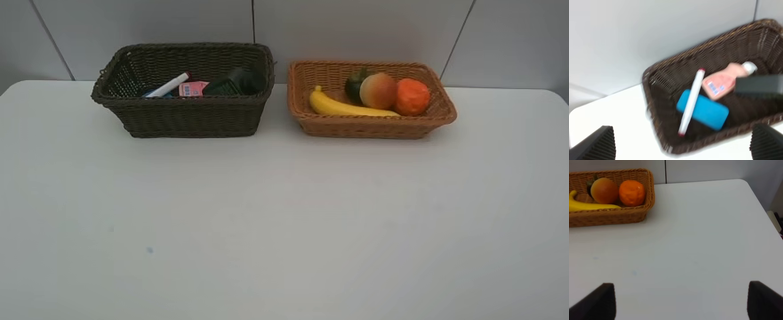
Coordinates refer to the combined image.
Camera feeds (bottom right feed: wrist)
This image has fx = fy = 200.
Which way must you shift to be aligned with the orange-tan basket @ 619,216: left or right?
Pretty sure it's left.
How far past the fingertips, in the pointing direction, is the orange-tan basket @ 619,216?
The orange-tan basket @ 619,216: 36.4 centimetres.
